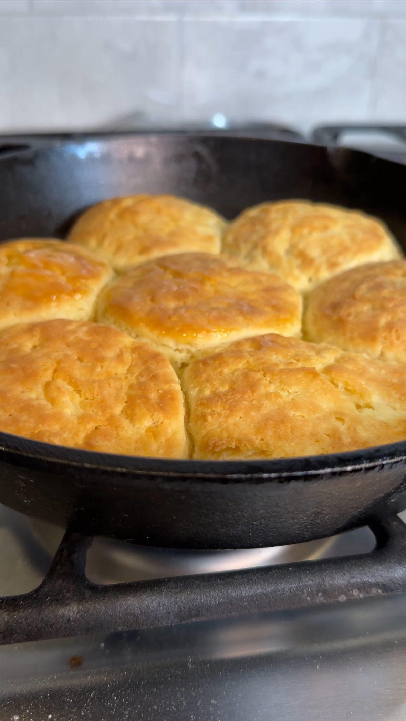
How long is the buttermilk biscuit @ (198, 304) at its longest point (inches)? A rough figure will do.
3 inches
